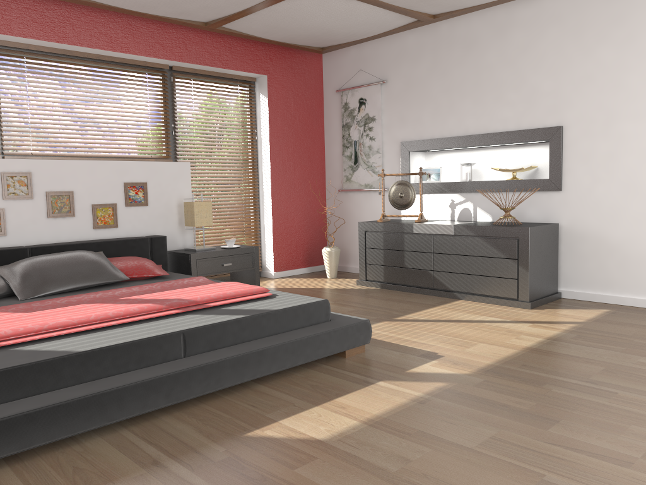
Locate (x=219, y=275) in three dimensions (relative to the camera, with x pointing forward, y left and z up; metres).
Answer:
(5.64, 1.05, -0.33)

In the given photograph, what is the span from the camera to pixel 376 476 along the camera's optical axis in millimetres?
1790

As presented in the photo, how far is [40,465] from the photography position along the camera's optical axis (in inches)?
75.7

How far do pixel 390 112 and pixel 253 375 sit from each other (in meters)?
3.74

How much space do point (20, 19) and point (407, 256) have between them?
3551 mm

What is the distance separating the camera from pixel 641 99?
4.00 meters

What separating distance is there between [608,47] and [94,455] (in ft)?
13.9

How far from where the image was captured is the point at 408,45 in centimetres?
541

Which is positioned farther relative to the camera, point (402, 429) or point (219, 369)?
point (219, 369)

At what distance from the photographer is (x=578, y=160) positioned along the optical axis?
171 inches

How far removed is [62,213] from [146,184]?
0.72 metres

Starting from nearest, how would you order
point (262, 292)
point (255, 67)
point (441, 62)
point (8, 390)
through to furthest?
point (8, 390) → point (262, 292) → point (441, 62) → point (255, 67)

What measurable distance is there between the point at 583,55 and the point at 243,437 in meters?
3.81

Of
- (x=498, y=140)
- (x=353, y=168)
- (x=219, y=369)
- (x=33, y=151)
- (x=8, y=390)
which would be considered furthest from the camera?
(x=353, y=168)

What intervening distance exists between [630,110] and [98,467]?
4069mm

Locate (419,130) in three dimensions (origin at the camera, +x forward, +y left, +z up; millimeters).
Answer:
(5396, -934, 1080)

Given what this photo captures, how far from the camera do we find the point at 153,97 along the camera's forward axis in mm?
5091

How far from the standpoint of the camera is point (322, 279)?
578 cm

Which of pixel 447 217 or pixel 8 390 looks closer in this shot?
pixel 8 390

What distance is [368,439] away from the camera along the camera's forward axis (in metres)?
2.05

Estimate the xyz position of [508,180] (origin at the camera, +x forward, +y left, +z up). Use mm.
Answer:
(4765, -1577, 529)

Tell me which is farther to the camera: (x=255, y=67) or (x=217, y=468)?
(x=255, y=67)

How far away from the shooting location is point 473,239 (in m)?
4.44
